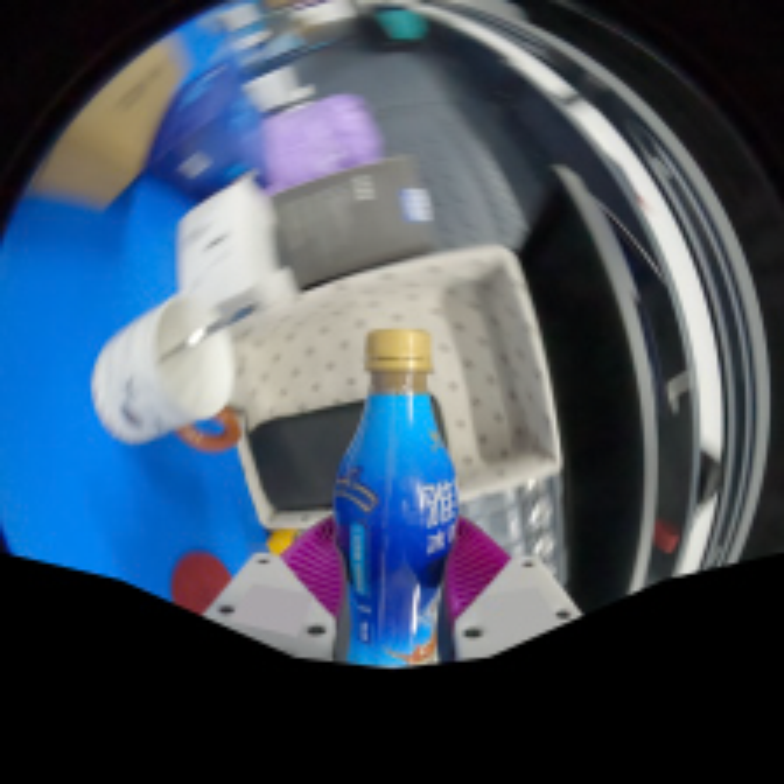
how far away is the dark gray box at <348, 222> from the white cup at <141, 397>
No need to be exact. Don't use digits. thirty-one centimetres
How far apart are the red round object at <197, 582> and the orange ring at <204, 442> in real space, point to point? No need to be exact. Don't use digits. thirteen centimetres
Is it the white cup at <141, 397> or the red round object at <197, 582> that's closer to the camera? the white cup
